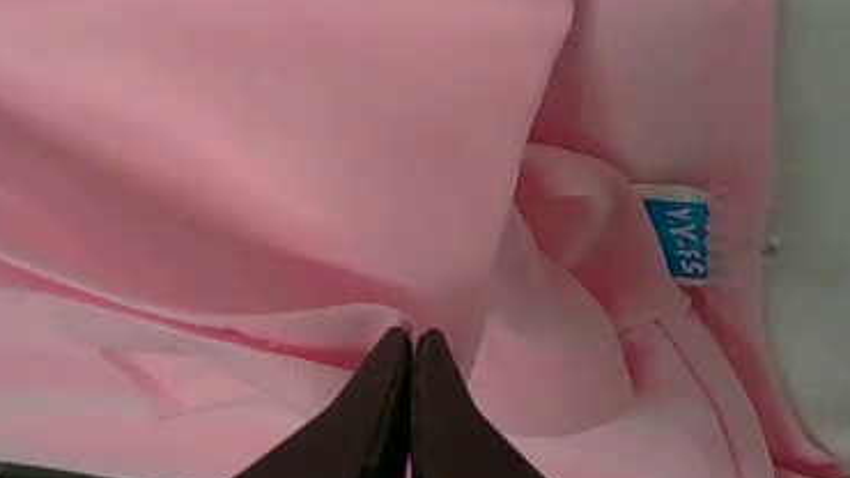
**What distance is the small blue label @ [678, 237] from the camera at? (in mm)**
The small blue label @ [678, 237] sits about 191 mm away.

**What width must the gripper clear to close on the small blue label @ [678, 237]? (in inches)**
Around 0.4 in, I'd say.

